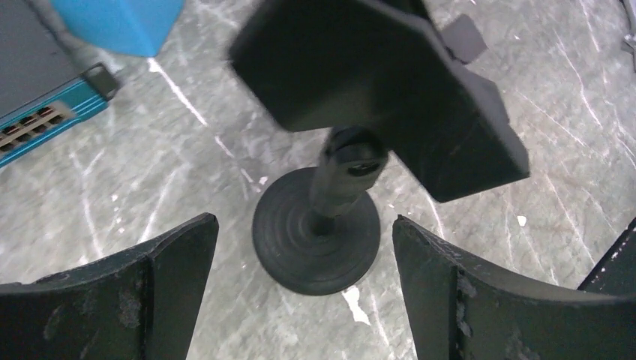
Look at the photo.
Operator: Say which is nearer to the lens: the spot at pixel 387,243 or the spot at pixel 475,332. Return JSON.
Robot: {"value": "spot at pixel 475,332"}
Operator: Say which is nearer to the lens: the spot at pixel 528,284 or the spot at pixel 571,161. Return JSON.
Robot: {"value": "spot at pixel 528,284"}
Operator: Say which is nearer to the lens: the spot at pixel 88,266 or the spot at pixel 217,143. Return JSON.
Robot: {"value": "spot at pixel 88,266"}
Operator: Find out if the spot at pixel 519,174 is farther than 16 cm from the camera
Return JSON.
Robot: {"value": false}
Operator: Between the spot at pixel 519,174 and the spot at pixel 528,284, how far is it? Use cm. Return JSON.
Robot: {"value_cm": 2.6}
